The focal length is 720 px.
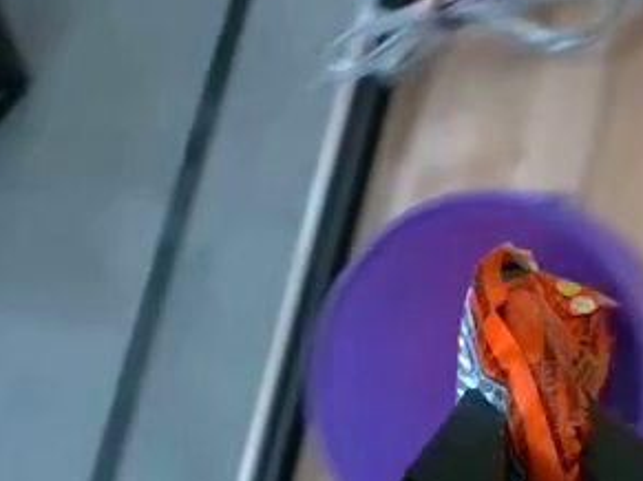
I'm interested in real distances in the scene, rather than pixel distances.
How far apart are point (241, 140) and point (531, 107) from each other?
1460 millimetres

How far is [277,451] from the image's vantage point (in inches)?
17.11

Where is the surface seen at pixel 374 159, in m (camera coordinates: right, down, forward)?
(0.035, -0.050, 0.455)

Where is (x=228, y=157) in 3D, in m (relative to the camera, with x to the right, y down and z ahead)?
(-0.213, -0.197, 1.833)

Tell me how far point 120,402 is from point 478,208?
69.01 inches

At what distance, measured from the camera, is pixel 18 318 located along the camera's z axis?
220.4 cm

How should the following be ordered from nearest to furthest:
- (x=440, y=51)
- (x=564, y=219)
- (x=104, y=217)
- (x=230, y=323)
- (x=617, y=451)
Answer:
(x=617, y=451)
(x=564, y=219)
(x=440, y=51)
(x=230, y=323)
(x=104, y=217)

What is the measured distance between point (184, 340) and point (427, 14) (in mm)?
1488

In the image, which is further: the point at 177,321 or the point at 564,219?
the point at 177,321

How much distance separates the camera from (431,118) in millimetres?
438

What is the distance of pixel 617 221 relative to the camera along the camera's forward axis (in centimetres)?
35.6

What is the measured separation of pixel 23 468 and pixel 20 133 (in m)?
0.988

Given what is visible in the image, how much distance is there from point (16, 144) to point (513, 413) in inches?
97.89

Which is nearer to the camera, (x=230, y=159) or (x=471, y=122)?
(x=471, y=122)

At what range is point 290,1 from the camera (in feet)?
5.961

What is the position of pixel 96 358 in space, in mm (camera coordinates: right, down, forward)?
(-569, 311, 1977)

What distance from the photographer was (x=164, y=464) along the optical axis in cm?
175.7

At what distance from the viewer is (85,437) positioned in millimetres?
1943

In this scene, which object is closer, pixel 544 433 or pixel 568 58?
pixel 544 433

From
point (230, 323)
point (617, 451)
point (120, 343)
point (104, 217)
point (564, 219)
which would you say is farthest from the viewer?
point (104, 217)

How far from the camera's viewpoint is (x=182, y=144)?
1942 millimetres

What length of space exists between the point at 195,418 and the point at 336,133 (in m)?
1.392

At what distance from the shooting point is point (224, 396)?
1690 mm
